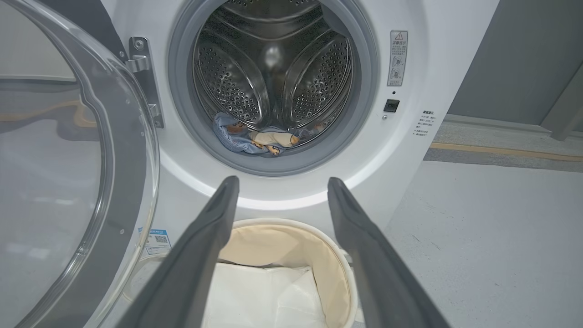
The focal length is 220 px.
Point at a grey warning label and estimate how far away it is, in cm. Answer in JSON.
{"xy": [399, 40], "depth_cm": 32.5}
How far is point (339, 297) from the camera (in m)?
0.39
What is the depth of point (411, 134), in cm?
39.7
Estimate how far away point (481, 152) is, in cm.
123.9
